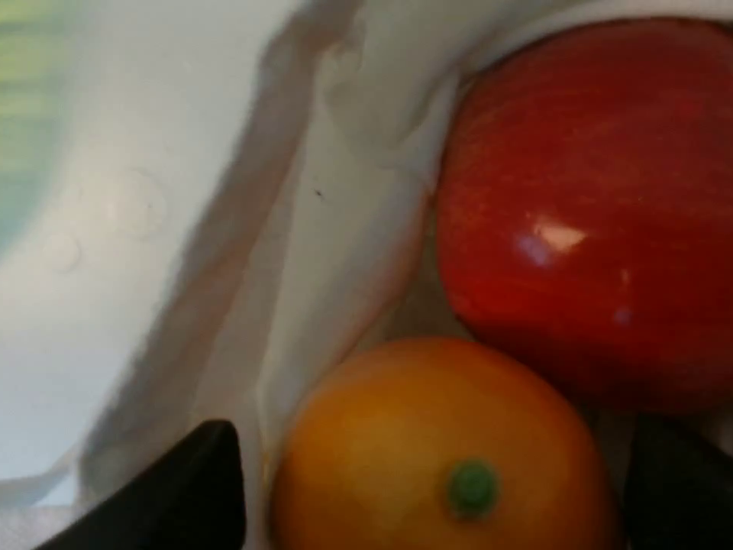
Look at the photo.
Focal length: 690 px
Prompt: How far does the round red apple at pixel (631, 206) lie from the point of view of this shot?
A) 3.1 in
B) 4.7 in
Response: B

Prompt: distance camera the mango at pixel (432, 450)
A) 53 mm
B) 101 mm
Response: B

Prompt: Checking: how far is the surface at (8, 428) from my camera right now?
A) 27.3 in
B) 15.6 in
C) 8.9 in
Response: C

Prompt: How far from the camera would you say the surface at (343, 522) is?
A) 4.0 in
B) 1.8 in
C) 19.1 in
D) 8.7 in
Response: A

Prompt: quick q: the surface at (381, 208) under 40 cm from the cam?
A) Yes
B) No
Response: A

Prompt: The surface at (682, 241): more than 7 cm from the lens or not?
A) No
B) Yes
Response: B

